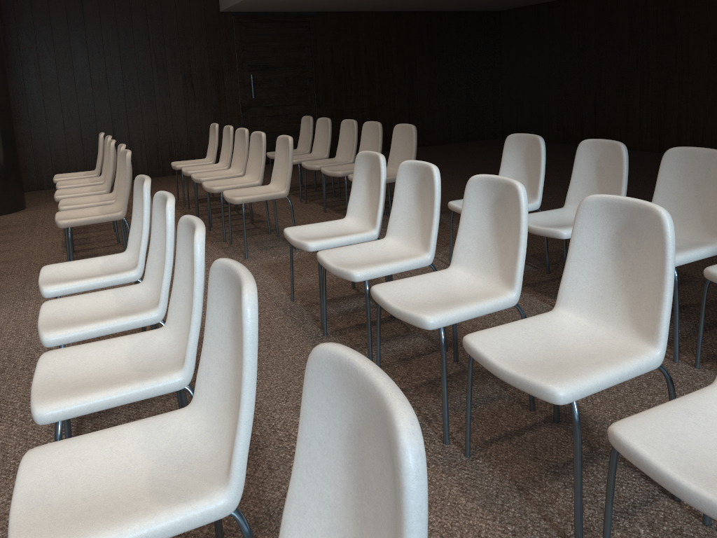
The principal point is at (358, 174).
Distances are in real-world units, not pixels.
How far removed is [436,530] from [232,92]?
8.57 meters

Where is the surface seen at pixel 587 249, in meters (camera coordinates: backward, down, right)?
(-2.12, 0.26, 0.79)

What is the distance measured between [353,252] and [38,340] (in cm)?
184

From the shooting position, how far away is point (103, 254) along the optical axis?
508 cm

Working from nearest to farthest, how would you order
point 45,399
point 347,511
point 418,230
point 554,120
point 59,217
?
point 347,511, point 45,399, point 418,230, point 59,217, point 554,120

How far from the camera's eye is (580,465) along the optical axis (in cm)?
166

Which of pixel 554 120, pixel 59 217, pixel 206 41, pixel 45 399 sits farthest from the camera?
pixel 554 120

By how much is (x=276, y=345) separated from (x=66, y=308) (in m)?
1.05

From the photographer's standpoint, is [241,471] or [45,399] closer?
[241,471]

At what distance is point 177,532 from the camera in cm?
125

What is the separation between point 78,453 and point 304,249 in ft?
6.18

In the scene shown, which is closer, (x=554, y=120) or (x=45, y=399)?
(x=45, y=399)

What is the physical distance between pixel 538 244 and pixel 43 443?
352 cm

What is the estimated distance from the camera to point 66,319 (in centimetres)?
240

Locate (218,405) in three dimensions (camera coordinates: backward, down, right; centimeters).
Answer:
(-156, 59, -36)

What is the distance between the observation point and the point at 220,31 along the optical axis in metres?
9.55

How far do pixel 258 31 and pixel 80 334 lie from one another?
8.16 meters

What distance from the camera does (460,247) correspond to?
2.69 meters

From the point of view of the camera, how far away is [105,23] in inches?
347

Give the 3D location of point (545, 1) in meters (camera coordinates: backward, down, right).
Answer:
(-10.53, -2.97, 3.21)

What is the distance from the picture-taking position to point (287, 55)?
397 inches

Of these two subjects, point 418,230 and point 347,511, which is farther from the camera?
point 418,230

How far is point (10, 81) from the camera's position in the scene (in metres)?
8.38
